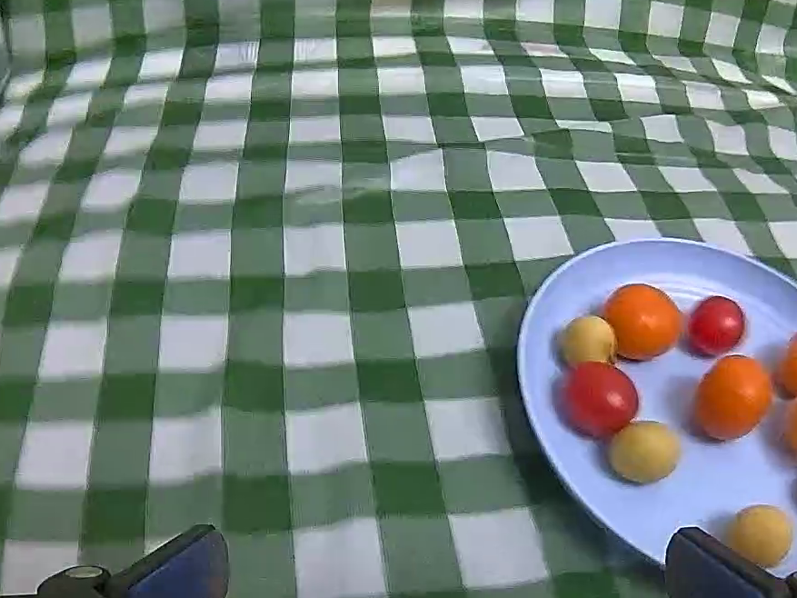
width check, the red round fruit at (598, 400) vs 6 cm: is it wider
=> No
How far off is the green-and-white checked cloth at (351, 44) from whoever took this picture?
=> About 48.1 cm
